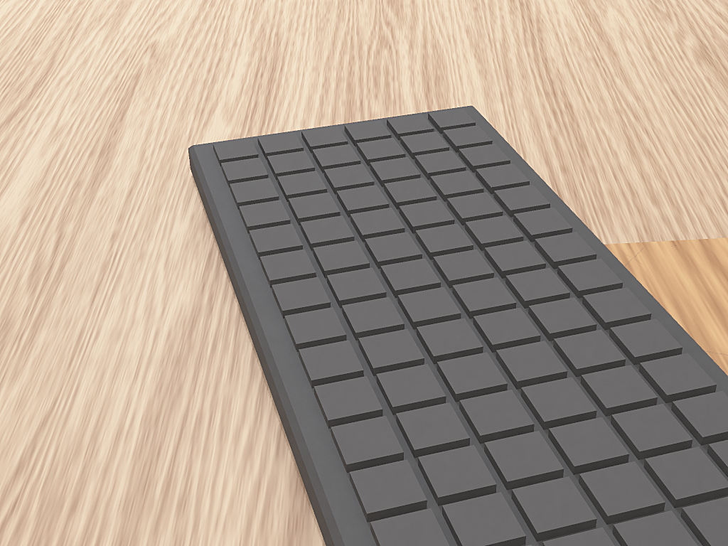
In this image, the depth of the spot at pixel (320, 441) is roughly 30.5 cm.
In this image, the depth of the keyboard near (461, 344) is roughly 33.7 cm.
The distance between the camera and the spot at pixel (402, 385) comes out to 32.0 cm.
The distance from the spot at pixel (619, 405) to the keyboard near (461, 344) is 5.2 cm.
In this photo, of the spot at pixel (278, 134) and the spot at pixel (619, 405), the one closer to the camera is the spot at pixel (619, 405).
From the viewpoint of this photo, the spot at pixel (330, 102) is 53.6 cm away.
Going straight from the spot at pixel (431, 82) to the spot at pixel (278, 134) covers 11.3 cm.
The spot at pixel (402, 385) and the spot at pixel (330, 102) sit about 24.6 cm from each other.
